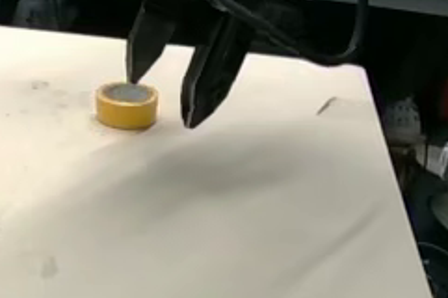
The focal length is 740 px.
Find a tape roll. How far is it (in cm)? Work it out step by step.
Pixel: (127, 105)
Edges: (95, 106), (157, 106)
Size in the image = 157 − 95 = 62 px
True size ≈ 4.5 cm
Distance from the camera = focal length × true size ÷ size in the image = 740 × 4.5 ÷ 62 = 53.7 cm
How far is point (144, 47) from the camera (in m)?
0.493
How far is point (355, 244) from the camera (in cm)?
44.6
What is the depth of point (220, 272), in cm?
41.2
